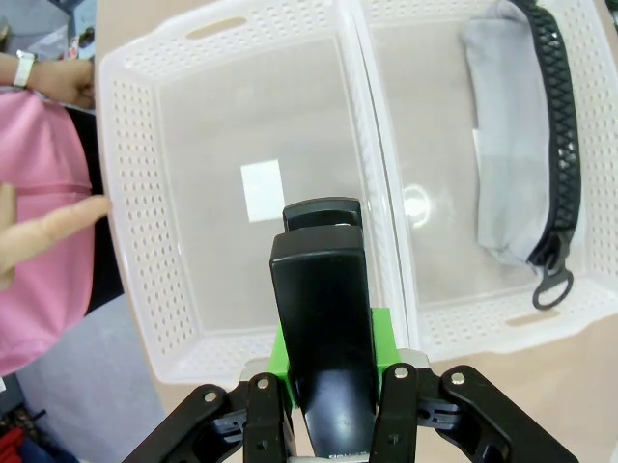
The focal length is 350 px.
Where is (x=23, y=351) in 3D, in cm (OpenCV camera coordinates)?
(-39.9, 16.0, 35.1)

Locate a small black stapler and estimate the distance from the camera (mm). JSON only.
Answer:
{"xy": [321, 318], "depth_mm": 101}

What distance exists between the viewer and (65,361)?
1.556 meters

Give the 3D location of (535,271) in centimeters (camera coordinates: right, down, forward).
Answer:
(16.9, 2.6, 22.4)

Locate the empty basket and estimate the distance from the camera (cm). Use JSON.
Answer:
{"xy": [145, 164], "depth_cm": 28.9}

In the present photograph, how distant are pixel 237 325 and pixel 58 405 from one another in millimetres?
2267

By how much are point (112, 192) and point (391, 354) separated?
24.7 centimetres

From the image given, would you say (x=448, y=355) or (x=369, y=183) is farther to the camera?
(x=369, y=183)

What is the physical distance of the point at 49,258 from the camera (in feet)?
1.175

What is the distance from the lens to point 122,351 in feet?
4.789

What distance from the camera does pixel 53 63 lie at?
0.369 meters

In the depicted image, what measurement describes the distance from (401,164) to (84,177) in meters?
0.426

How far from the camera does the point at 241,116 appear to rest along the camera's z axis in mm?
303

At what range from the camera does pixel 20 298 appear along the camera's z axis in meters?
0.319

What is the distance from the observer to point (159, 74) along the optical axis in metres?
0.292

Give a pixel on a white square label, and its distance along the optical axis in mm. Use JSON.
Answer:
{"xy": [262, 189], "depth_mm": 310}

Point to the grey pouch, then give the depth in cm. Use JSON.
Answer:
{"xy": [507, 164], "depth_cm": 27.1}

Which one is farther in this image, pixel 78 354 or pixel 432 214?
pixel 78 354

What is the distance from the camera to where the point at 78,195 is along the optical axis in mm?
406

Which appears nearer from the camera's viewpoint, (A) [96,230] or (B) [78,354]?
(A) [96,230]

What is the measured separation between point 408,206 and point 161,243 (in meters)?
0.225
